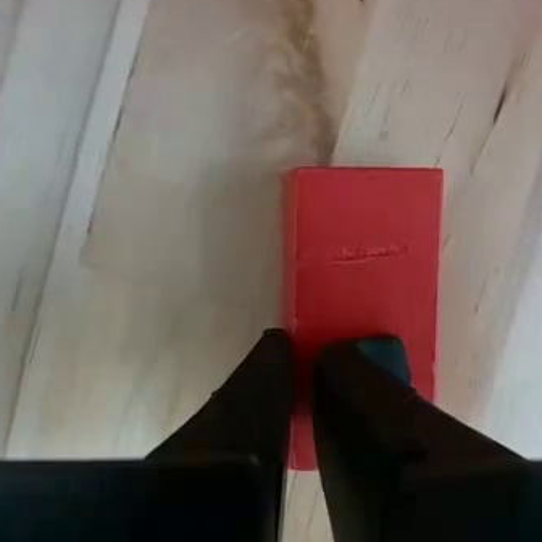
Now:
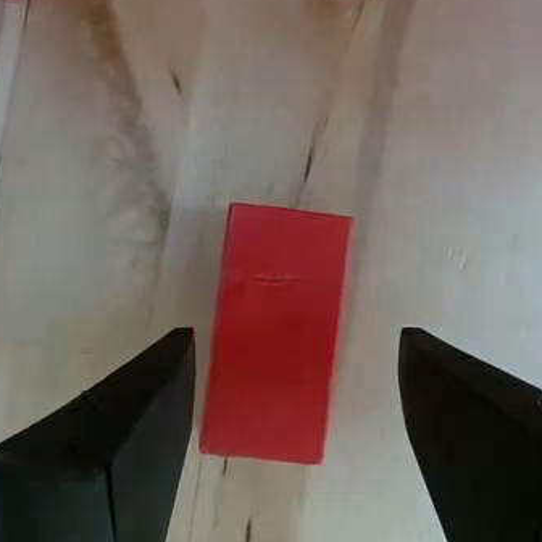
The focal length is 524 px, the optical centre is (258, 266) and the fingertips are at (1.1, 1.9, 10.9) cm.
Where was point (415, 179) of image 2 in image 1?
out of view
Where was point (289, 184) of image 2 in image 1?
[475, 126]
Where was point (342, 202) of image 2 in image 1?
[529, 154]
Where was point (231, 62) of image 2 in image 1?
out of view
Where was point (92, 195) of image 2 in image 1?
[246, 114]
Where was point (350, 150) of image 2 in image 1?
out of view
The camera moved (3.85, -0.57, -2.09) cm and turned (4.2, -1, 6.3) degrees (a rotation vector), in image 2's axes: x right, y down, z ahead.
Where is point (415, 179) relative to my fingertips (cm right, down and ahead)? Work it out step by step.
Match in image 1: out of view, so can't triangulate
Depth by eye: about 14.0 cm
Right of the camera = (x - centre x) * depth / focal length = (415 - 258) * 14.0 / 524 = 4.2 cm
Down from the camera = (y - centre y) * depth / focal length = (179 - 266) * 14.0 / 524 = -2.3 cm
Offset = (right, down, depth) - fingertips = (4.2, -2.3, 14.0) - (1.1, 1.9, 10.9) = (3.1, -4.2, 3.1) cm
Between the fingers? no
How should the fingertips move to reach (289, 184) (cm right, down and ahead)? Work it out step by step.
Match in image 1: (475, 126)
Lens distortion: small
Corrected for the turn = (475, 126) rotated by (-4.2, 1, -6.3) degrees = (467, 142)
Parallax in x = 467 - 289 = 178 px
Pixels from centre = 467 - 258 = 209 px
Depth = (focal length * move right - pixels from centre * move ahead) / parallax = (524 * 3.85 - 209 * (-2.09)) / 178 = (2017.4 - (-436.81)) / 178 = 2454.21 / 178 = 13.8 cm
Right of the camera = (x - centre x) * depth / focal length = (289 - 258) * 13.8 / 524 = 0.8 cm
Down from the camera = (y - centre y) * depth / focal length = (184 - 266) * 13.8 / 524 = -2.2 cm
Offset = (right, down, depth) - fingertips = (0.8, -2.2, 13.8) - (1.1, 1.9, 10.9) = (-0.3, -4.1, 2.9) cm
Between the fingers? no
